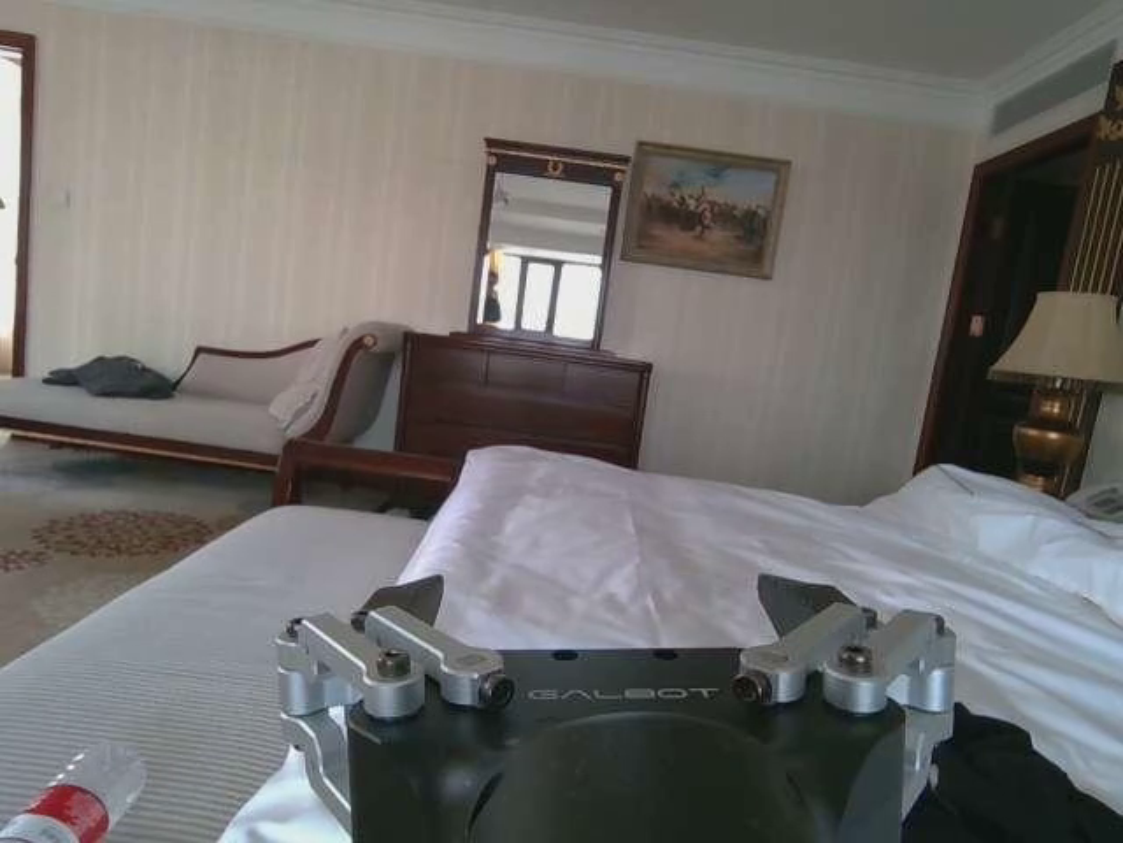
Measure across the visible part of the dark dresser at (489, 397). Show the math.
Real size ≈ 112.4 cm
Edges: (400, 390), (643, 411)
Size in the image = √((643 − 400)² + (411 − 390)²) = 244 px
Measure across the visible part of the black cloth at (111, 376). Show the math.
Real size ≈ 58.1 cm
Edges: (50, 372), (169, 380)
Size in the image = √((169 − 50)² + (380 − 372)²) = 119 px
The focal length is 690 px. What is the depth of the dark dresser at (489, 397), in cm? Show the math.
Depth = focal length × real size / size in the image = 690 × 112.4 / 244 = 317.9 cm
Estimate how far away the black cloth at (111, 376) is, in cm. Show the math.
Depth = focal length × real size / size in the image = 690 × 58.1 / 119 = 336.9 cm
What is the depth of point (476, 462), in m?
1.65
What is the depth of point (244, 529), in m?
1.44
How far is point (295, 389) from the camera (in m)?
3.20
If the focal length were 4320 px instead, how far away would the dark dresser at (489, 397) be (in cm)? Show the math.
Depth = focal length × real size / size in the image = 4320 × 112.4 / 244 = 1990.0 cm
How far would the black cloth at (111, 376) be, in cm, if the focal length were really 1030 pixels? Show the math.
Depth = focal length × real size / size in the image = 1030 × 58.1 / 119 = 502.9 cm
